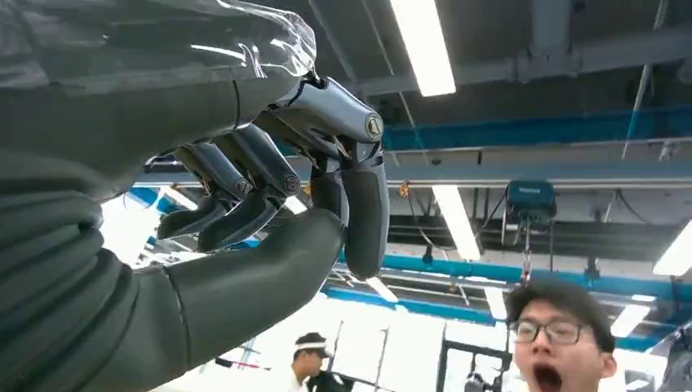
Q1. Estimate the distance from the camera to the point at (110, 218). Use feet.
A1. 13 feet

